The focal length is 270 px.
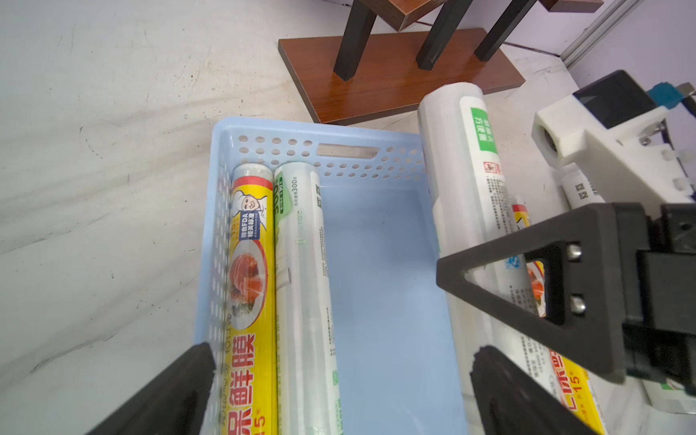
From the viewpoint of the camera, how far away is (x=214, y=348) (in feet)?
0.633

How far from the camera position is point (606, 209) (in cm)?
11.2

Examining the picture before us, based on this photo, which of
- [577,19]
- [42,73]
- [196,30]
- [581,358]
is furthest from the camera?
[577,19]

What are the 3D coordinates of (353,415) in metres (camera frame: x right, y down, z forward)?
(0.005, 0.164, 0.246)

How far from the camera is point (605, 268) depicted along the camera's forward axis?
109mm

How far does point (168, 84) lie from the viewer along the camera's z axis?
12.72 inches

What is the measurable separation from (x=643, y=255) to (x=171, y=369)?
0.564 ft

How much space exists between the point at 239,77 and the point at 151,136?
0.440ft

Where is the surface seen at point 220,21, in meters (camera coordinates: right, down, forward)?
(-0.189, -0.273, 0.390)

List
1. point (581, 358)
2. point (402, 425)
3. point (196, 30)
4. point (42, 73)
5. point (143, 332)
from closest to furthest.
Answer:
point (581, 358) → point (143, 332) → point (402, 425) → point (42, 73) → point (196, 30)

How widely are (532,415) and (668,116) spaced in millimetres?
171

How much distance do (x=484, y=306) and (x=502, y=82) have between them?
1.744 feet

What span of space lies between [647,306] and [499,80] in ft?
1.763

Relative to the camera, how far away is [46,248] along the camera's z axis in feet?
0.745

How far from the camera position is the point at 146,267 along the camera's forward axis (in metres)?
0.243

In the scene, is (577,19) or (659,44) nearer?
(659,44)

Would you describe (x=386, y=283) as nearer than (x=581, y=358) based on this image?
No

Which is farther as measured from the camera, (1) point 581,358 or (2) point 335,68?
(2) point 335,68

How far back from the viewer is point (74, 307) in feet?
0.715

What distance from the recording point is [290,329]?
21.9cm

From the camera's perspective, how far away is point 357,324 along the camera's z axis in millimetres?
277

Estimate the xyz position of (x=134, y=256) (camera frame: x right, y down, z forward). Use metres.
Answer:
(-0.192, 0.032, 0.243)

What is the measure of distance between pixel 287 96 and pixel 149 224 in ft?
0.737
